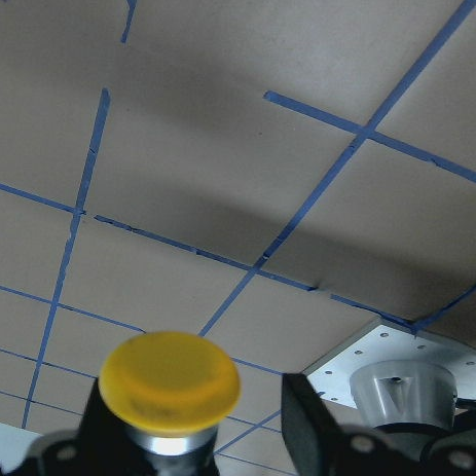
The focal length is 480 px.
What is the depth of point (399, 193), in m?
0.49
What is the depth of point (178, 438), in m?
0.13
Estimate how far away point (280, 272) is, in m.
0.62
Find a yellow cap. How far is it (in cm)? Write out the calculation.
Location: (169, 383)
Edges: (99, 384), (239, 384)
Size in pixels = 239 - 99 = 140 px
Actual size ~ 4.1 cm
Depth = focal length * actual size / size in pixels = 480 * 4.1 / 140 = 14.1 cm
